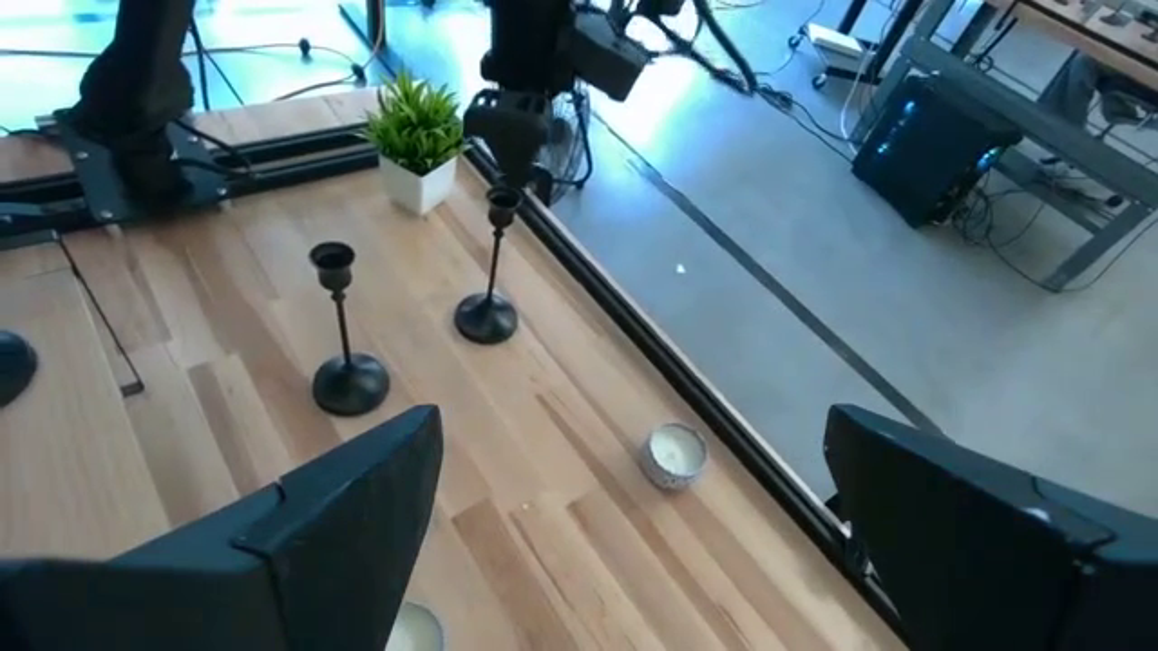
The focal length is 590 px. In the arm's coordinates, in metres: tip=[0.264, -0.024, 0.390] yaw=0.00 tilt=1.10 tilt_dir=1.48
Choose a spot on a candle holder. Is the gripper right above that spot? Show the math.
Candle holder: at (18, 355)
Where the gripper would land: below the picture
Offset right in the picture ≈ -0.316 m
Offset up in the picture ≈ 0.155 m
Picture right, in the arm's axes = (cos(yaw), sin(yaw)) = (cos(0.00), sin(0.00)) = (1.000, 0.000)
Picture up, in the arm's axes = (-sin(yaw), cos(yaw)) = (0.000, 1.000)
Move = offset right × picture right + offset up × picture up = -0.316 × (1.000, 0.000) + 0.155 × (0.000, 1.000) = (-0.316, 0.155) m
Goal = tip + move = (0.264, -0.024) + (-0.316, 0.155) = (-0.052, 0.131) m
Length of the move = √((-0.316)² + 0.155²) = 0.352 m
Lined up (within 0.02 m)? 0.352 ≥ 0.02, so no
